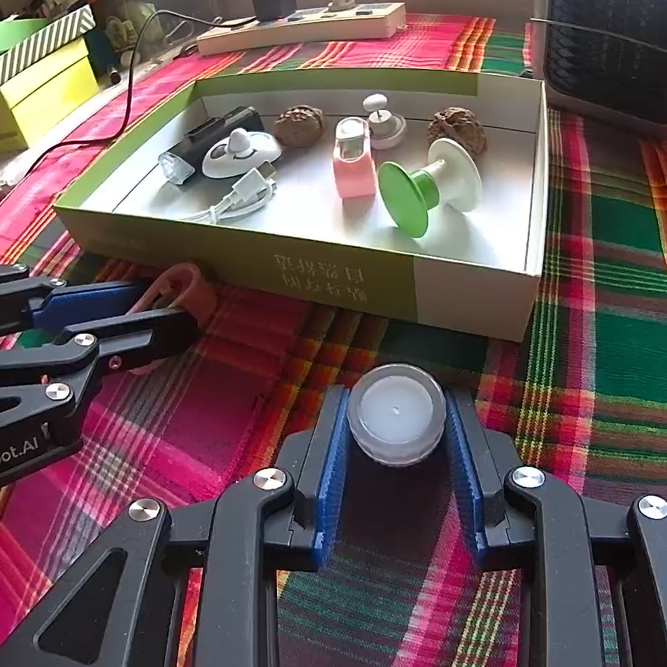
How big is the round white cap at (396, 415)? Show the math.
Physical size ~ 2.6 cm
Edges: (348, 415), (444, 415)
Apparent size = 444 - 348 = 96 px
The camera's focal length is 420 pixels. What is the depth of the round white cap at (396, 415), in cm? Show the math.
Depth = focal length * physical size / apparent size = 420 * 2.6 / 96 = 11.4 cm
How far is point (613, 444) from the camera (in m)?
0.115
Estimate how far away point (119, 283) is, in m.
0.145
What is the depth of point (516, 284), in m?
0.119
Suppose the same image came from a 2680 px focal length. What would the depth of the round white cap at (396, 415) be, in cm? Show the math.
Depth = focal length * physical size / apparent size = 2680 * 2.6 / 96 = 72.6 cm
